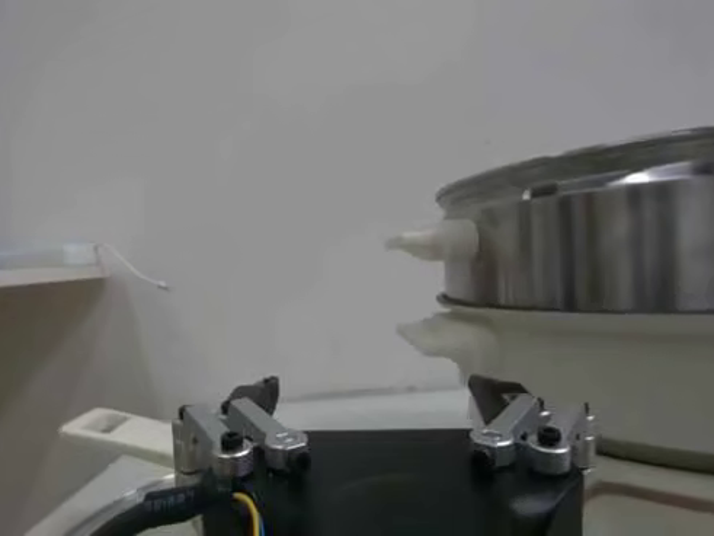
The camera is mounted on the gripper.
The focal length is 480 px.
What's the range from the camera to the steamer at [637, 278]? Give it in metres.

0.211 metres.

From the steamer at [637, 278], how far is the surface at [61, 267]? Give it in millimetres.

721 millimetres.

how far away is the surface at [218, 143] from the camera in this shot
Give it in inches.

27.0 inches.

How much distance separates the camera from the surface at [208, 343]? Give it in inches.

27.8 inches.

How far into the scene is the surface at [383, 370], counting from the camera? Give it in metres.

0.674 metres.

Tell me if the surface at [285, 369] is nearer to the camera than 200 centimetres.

Yes.

